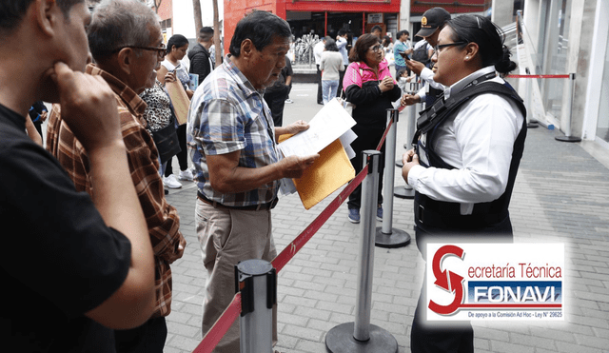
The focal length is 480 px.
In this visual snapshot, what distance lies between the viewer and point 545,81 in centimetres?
1170

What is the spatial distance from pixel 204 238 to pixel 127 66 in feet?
3.85

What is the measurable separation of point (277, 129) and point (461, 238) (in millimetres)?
1267

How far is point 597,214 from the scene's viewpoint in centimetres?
544

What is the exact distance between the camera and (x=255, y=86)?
8.18ft

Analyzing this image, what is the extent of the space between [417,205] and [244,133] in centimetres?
100

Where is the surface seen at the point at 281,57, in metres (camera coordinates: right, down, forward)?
(-0.12, -0.62, 2.47)

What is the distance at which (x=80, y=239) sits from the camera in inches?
30.6

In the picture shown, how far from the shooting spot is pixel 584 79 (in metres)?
9.01

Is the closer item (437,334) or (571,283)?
(437,334)

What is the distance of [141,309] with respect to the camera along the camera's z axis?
3.01ft

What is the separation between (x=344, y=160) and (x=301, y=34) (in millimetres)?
27176

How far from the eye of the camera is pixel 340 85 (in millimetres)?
13922

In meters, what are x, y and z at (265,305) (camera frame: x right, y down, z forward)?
(-0.11, 0.37, 1.35)

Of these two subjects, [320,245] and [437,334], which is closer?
[437,334]

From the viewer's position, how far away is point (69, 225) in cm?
77

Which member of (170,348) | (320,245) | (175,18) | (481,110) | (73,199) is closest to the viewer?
(73,199)

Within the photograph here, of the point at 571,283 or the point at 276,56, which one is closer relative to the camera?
the point at 276,56

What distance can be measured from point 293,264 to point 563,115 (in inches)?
317

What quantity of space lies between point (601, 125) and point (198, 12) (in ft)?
54.2

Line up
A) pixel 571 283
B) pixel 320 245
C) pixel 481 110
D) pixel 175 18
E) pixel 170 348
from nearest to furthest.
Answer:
pixel 481 110
pixel 170 348
pixel 571 283
pixel 320 245
pixel 175 18

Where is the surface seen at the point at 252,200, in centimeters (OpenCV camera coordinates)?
(-27, 12, 246)

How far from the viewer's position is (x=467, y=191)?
7.16 feet
